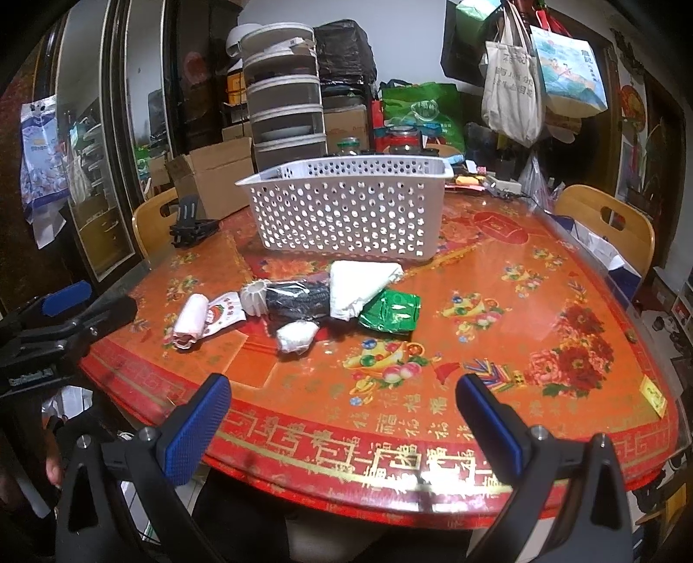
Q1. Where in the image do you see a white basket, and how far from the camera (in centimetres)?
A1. (x=347, y=208), 32.4 cm

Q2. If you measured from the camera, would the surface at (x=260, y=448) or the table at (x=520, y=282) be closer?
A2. The surface at (x=260, y=448).

